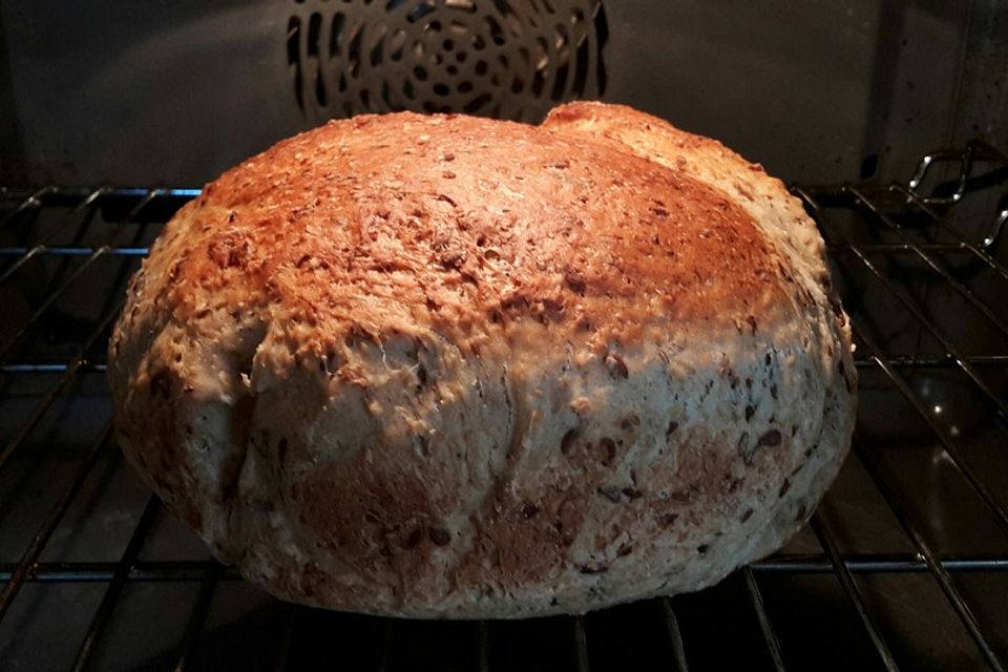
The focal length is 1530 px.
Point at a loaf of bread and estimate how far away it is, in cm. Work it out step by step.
Position in the image: (486, 365)
Edge pixels: (108, 371), (848, 360)
Size in the image = √((848 − 108)² + (371 − 360)²) = 740 px
Actual size ≈ 24.0 cm
Distance = focal length × actual size ÷ size in the image = 1530 × 24.0 ÷ 740 = 49.6 cm
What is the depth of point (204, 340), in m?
0.496
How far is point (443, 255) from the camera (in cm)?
49.4
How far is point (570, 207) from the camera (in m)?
0.513
